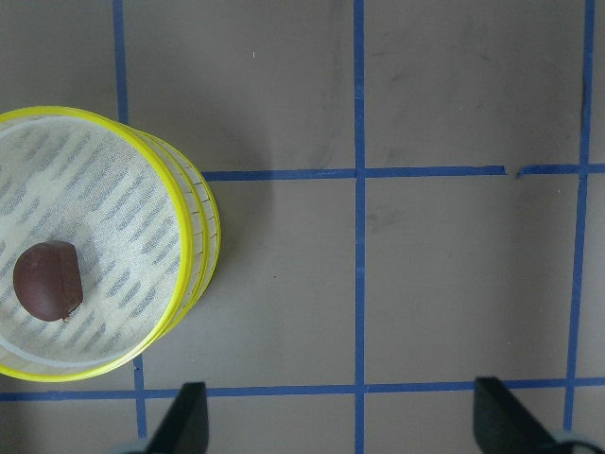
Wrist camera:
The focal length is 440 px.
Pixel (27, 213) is nine centimetres above the work surface.
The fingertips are thirty-one centimetres off the work surface.
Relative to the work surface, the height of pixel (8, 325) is nine centimetres.
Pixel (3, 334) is ten centimetres above the work surface.
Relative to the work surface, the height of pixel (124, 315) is nine centimetres.
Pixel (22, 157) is nine centimetres above the work surface.
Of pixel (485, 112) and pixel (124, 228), pixel (124, 228) is higher.
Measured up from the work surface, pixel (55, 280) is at thirteen centimetres.
